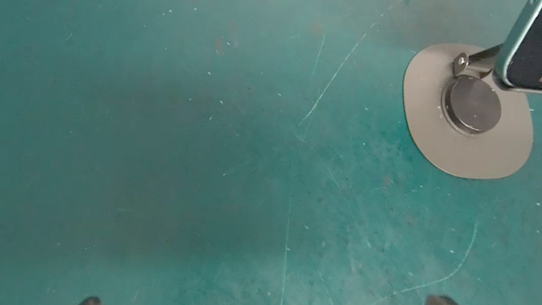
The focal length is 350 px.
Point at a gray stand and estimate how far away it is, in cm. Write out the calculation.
Pixel: (469, 122)
Edges: (405, 111), (529, 111)
Size in the image = 529 - 405 = 124 px
Actual size: about 8.1 cm
Depth = focal length * actual size / size in the image = 350 * 8.1 / 124 = 22.9 cm
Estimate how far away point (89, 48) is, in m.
0.205
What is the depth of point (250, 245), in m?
0.183
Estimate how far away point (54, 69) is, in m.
0.199
